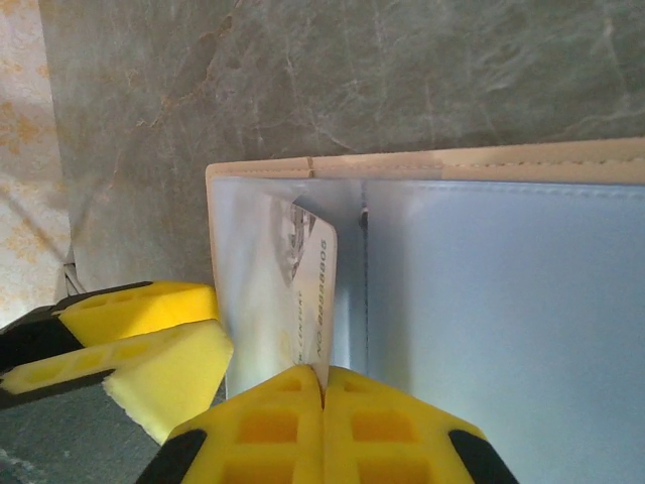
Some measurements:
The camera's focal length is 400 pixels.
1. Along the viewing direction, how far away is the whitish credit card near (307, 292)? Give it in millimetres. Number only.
98
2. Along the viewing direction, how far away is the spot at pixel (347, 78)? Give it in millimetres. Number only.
99
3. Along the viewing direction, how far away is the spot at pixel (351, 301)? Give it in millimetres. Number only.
108
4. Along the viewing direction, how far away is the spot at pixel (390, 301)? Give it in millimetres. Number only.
96
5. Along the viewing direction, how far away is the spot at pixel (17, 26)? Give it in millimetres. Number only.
455
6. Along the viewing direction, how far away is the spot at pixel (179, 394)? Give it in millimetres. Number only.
120
